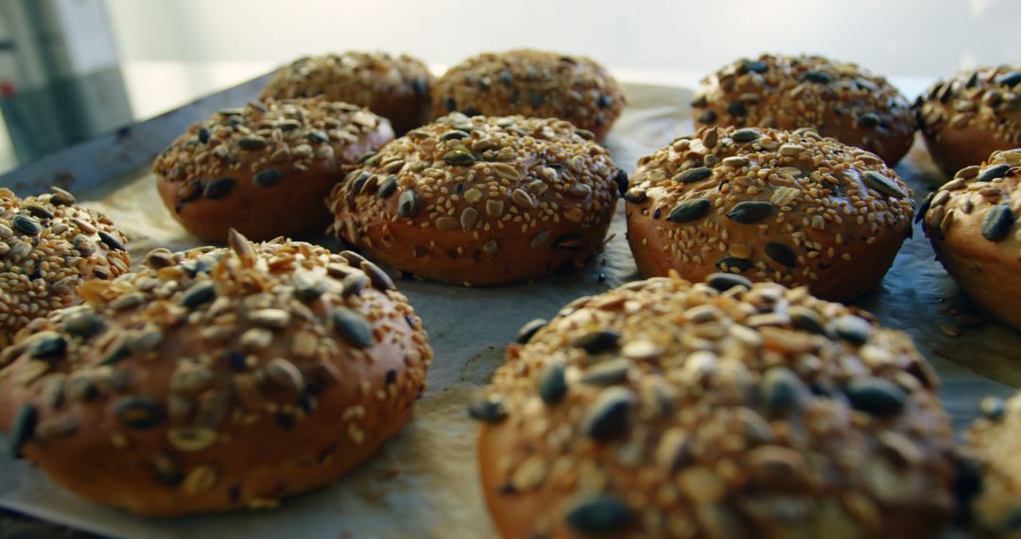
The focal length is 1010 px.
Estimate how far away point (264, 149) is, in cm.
35.4
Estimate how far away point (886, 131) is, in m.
0.379
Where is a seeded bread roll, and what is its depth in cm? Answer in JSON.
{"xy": [481, 199], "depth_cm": 31.8}
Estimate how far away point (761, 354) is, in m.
0.206
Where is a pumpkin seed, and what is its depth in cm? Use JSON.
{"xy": [875, 396], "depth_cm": 20.0}
